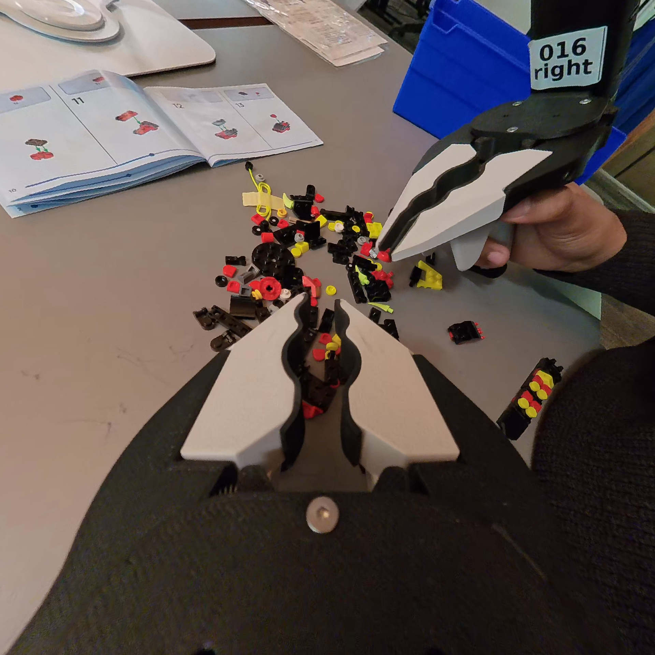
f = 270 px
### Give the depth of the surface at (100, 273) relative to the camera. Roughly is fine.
Approximately 16 centimetres

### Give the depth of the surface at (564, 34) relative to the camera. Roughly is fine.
Approximately 16 centimetres

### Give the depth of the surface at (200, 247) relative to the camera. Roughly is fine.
Approximately 19 centimetres

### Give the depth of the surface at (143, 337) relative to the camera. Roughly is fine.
Approximately 15 centimetres

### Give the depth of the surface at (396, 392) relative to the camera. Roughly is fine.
Approximately 8 centimetres

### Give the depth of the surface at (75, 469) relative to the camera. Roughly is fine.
Approximately 12 centimetres

